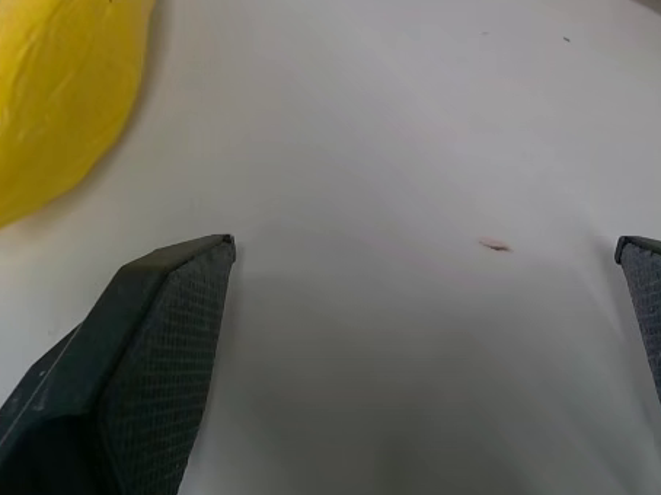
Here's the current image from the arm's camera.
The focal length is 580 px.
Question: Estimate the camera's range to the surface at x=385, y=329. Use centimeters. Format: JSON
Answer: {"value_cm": 10.2}

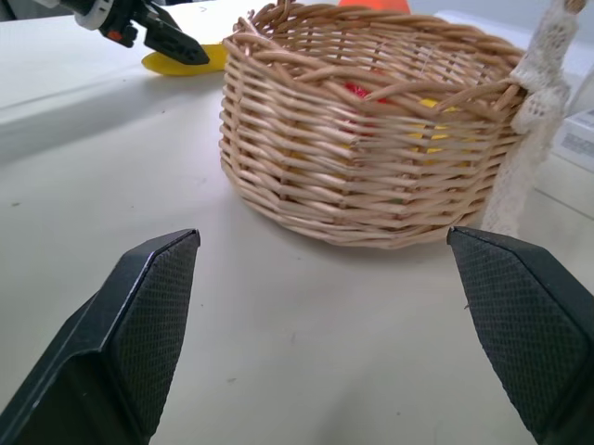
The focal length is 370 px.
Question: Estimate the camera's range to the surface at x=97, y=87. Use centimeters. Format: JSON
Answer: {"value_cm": 38.8}

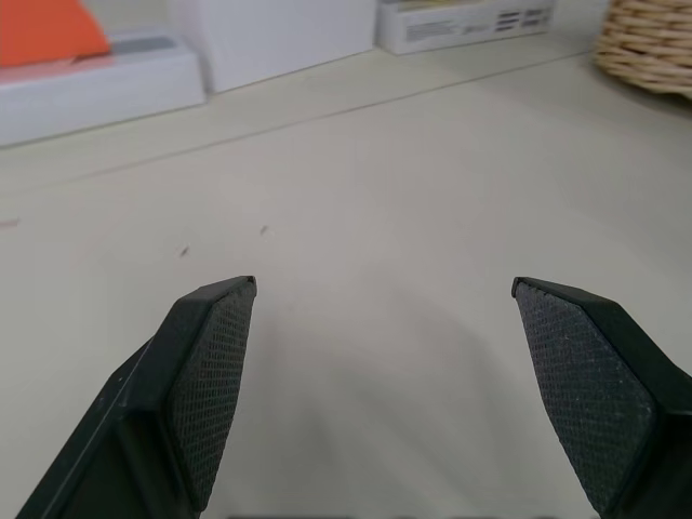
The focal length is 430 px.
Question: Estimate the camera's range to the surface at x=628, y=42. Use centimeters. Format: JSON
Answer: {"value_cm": 30.8}

